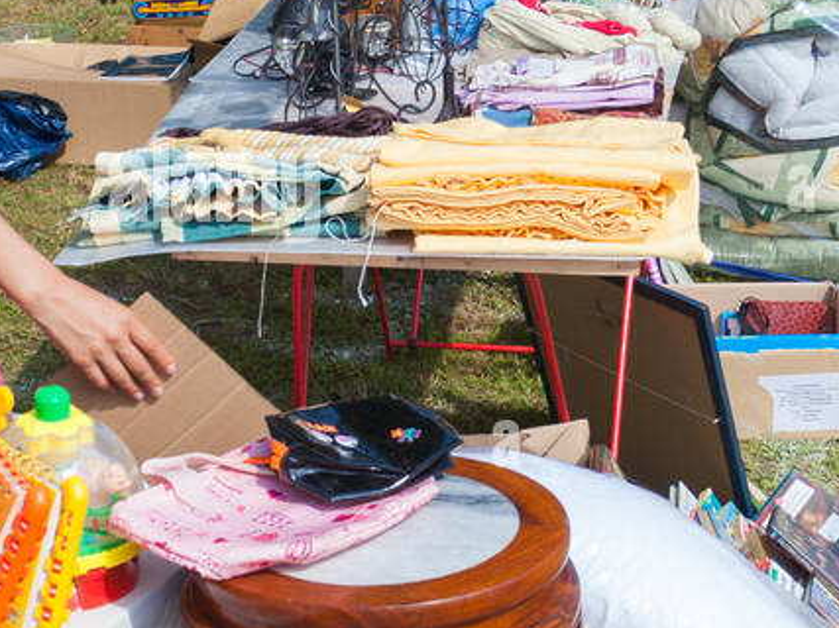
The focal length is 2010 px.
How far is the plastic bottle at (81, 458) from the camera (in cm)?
234.0
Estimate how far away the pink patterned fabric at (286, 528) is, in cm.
227.1
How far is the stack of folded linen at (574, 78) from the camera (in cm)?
386.9
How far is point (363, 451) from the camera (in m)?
2.389
